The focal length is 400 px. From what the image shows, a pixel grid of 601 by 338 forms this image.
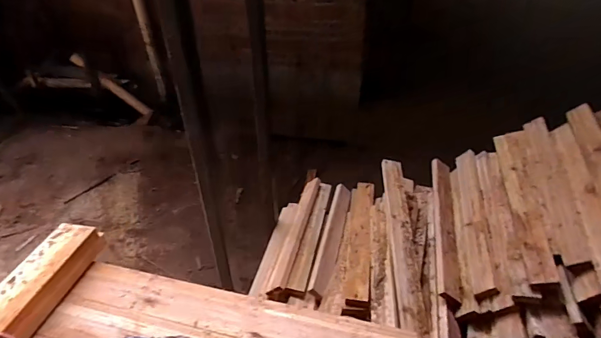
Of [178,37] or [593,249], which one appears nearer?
[178,37]

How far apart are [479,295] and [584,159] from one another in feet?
1.389

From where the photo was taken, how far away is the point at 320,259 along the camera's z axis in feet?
3.542

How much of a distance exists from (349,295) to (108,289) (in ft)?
1.909

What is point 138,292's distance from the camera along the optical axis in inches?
18.79

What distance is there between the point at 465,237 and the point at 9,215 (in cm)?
224.4

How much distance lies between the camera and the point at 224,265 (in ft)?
2.810

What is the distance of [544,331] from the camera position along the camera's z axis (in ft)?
2.473

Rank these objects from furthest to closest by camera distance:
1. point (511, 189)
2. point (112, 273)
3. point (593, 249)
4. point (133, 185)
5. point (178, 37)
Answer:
point (133, 185) → point (511, 189) → point (593, 249) → point (178, 37) → point (112, 273)

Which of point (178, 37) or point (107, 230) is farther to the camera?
point (107, 230)

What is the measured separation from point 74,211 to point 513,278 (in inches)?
83.44

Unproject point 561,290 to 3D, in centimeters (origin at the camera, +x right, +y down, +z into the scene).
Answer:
(50.7, 23.5, 77.0)

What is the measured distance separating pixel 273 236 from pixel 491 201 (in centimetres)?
62.0

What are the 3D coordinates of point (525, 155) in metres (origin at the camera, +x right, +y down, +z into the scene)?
(0.638, -0.039, 1.125)

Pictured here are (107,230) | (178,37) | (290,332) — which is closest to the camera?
(290,332)

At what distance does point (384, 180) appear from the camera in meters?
1.177

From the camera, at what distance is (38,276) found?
17.72 inches

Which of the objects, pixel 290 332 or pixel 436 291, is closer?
pixel 290 332

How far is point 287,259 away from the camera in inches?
42.46

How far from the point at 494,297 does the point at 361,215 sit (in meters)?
0.431

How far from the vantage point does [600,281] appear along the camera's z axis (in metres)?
0.720

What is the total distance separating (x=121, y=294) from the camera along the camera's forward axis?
475 millimetres

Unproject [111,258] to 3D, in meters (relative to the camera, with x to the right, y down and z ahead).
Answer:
(-0.887, 0.419, 1.862)
